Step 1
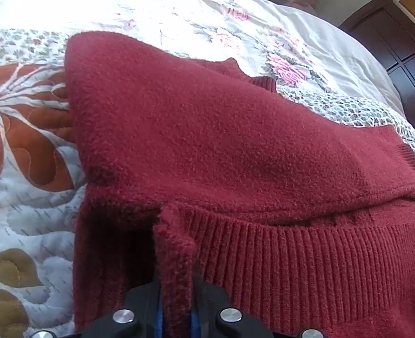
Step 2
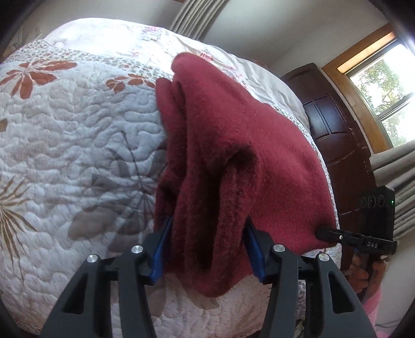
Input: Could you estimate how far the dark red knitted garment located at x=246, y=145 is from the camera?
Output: 0.099 meters.
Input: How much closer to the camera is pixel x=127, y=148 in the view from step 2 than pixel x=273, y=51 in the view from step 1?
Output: 0.616 meters.
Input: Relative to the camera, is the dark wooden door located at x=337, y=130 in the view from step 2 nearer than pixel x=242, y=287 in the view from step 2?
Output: No.
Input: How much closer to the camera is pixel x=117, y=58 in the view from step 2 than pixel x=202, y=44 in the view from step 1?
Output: 0.406 meters.
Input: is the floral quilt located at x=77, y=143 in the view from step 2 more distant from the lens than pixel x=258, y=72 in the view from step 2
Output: No.
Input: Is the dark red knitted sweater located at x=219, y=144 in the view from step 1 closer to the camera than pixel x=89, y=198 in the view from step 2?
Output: No.
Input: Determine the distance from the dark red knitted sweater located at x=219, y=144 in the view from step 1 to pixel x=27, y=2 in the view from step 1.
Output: 0.795 meters.
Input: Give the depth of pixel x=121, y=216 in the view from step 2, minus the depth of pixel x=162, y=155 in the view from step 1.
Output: -0.029 meters.
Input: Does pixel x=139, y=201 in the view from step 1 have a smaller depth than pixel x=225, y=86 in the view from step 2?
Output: Yes.
